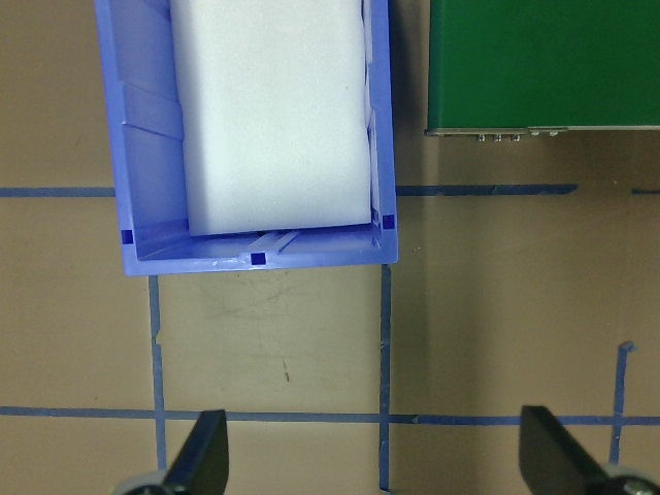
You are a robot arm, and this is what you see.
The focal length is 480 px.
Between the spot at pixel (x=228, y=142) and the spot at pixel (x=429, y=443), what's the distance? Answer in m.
Roughly 0.363m in a straight line.
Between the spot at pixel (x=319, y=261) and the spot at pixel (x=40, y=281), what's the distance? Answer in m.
Roughly 0.339m in a straight line.
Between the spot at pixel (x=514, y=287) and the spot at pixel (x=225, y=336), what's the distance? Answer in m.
Roughly 0.296m in a straight line.
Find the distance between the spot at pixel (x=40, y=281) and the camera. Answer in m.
I'd say 0.497m.
